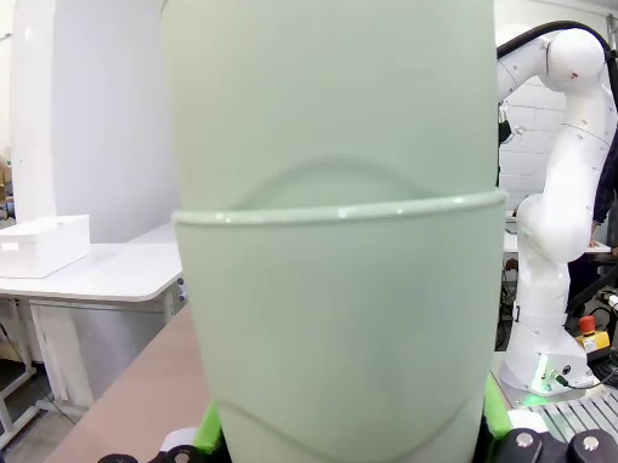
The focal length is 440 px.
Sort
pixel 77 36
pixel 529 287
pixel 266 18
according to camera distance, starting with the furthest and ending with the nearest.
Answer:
pixel 77 36, pixel 529 287, pixel 266 18

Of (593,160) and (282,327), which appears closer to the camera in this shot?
(282,327)

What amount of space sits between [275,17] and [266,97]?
0.014 metres

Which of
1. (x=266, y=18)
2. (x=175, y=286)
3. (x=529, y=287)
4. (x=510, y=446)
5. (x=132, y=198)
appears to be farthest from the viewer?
(x=132, y=198)

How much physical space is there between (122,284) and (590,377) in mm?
1232

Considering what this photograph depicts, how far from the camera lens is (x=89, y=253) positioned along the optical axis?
1545mm

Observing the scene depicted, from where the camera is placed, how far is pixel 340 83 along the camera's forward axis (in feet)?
0.226

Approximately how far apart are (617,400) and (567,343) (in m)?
0.177

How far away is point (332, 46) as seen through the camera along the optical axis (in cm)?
6.7

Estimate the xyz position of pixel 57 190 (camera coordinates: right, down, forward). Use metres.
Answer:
(-1.132, -0.193, 1.764)

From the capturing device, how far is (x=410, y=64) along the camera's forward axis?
0.227 ft

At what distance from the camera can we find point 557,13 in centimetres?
324.6

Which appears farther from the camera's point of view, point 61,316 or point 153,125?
point 153,125

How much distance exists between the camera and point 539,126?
11.016 ft

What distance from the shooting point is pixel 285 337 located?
7.7 centimetres

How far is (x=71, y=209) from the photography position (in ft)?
6.137

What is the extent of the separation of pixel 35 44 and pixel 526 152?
11.675 feet

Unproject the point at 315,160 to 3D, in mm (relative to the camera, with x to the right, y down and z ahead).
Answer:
(1, -12, 72)

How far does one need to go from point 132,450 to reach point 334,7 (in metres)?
0.557

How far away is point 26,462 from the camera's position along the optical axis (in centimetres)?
149.1

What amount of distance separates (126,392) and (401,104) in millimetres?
665

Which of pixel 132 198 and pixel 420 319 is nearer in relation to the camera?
pixel 420 319

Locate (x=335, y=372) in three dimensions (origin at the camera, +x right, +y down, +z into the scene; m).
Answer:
(0.005, 0.026, 0.077)
